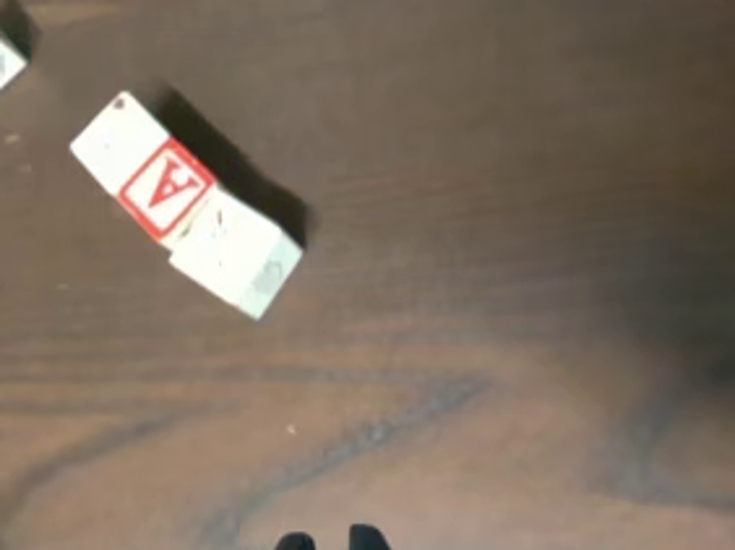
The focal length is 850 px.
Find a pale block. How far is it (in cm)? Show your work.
Location: (238, 254)
Edge pixels: (190, 222), (284, 284)
Size in pixels = √((284 - 190)² + (284 - 222)²) = 113 px
Physical size ≈ 4.0 cm
Distance from the camera = focal length · physical size / size in pixels = 850 · 4.0 / 113 = 30.1 cm
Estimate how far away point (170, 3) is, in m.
0.36
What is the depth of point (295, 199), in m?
0.32
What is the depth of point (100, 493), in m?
0.31
